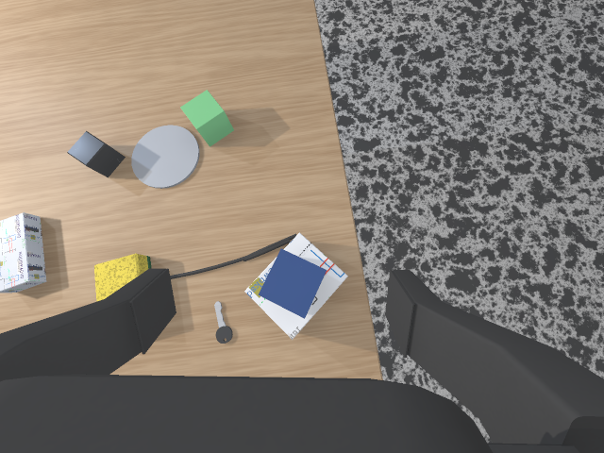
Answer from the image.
camera to the coaster at [165, 157] distance pls
(Unit: cm)
37.9 cm.
How far is the box at [323, 293] from where the picture was taken? (Unit: cm)
27.8 cm.
How far is the block at [293, 283] from where the picture was taken? (Unit: cm)
23.6 cm.
the key at [223, 328] further from lens than the spot at [302, 11]
Nope.
